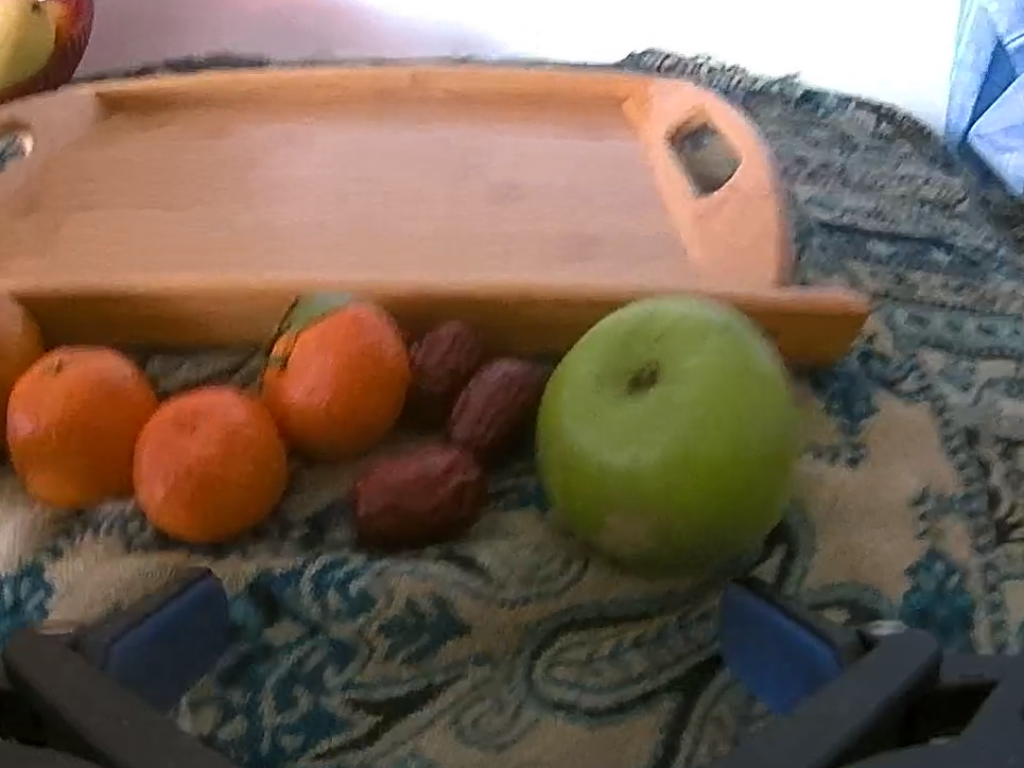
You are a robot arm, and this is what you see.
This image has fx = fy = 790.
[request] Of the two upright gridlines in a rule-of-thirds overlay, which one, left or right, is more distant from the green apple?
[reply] left
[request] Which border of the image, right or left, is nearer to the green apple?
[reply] right
